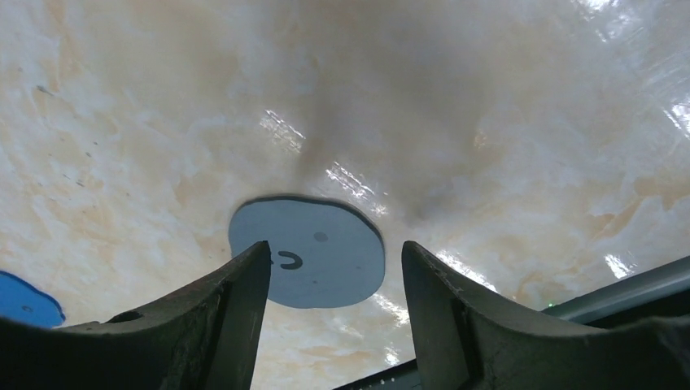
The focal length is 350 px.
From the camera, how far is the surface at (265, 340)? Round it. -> Approx. 0.25 metres.
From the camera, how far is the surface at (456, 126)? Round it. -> Approx. 0.13 metres.
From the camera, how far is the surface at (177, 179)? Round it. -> Approx. 0.17 metres.
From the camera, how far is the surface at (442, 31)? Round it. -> Approx. 0.11 metres.
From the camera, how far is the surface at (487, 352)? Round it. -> Approx. 0.06 metres.
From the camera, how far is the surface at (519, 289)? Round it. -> Approx. 0.17 metres.
